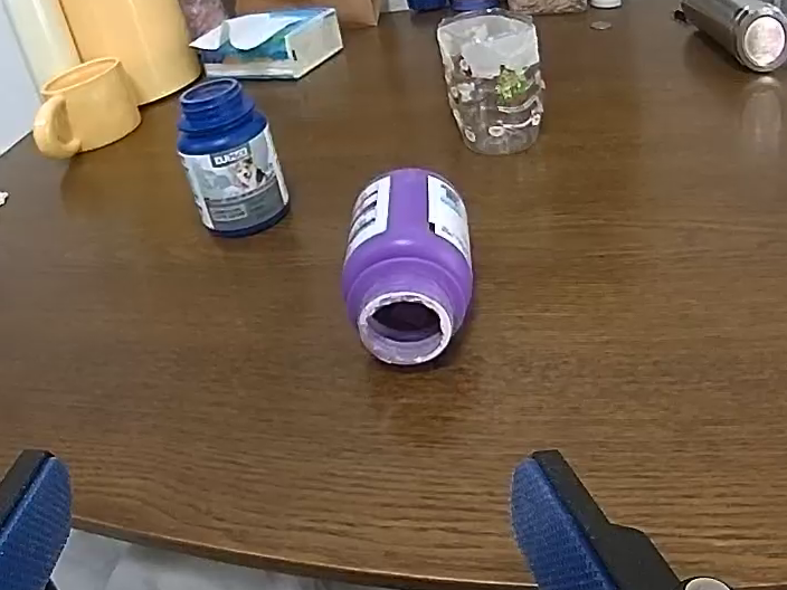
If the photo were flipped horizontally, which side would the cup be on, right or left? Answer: right
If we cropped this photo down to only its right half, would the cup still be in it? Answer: no
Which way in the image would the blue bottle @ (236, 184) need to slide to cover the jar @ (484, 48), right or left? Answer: right
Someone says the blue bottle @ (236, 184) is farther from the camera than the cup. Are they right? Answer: no
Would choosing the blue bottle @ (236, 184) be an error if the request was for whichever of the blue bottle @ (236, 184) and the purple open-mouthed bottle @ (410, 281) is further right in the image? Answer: yes
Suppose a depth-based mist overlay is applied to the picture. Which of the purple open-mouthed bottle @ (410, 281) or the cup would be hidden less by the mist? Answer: the purple open-mouthed bottle
